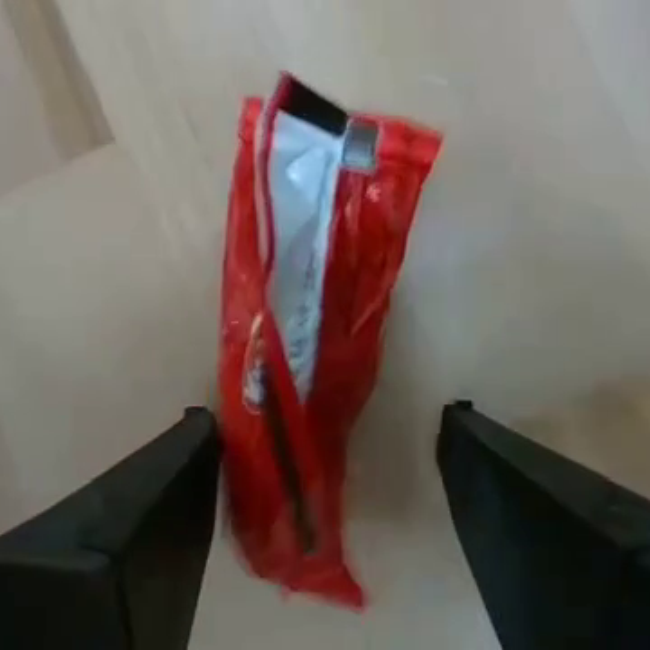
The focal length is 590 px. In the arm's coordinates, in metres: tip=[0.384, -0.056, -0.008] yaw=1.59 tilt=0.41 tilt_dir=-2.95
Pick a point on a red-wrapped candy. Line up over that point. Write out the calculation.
Red-wrapped candy: at (311, 325)
Spot straight below the gripper: (333, 432)
Offset right in the image: about -0.004 m
Offset up in the image: about 0.019 m
Image right, in the arm's axes = (cos(yaw), sin(yaw)) = (cos(1.59), sin(1.59)) = (-0.019, 1.000)
Image up, in the arm's axes = (-sin(yaw), cos(yaw)) = (-1.000, -0.019)
Move = offset right * image right + offset up * image up = -0.004 * (-0.019, 1.000) + 0.019 * (-1.000, -0.019) = (-0.019, -0.004) m
New position = tip + move = (0.384, -0.056) + (-0.019, -0.004) = (0.365, -0.060) m
Distance to move = sqrt((-0.019)^2 + (-0.004)^2) = 0.019 m
Lined up already (within 0.02 m)? 0.019 < 0.02, so yes
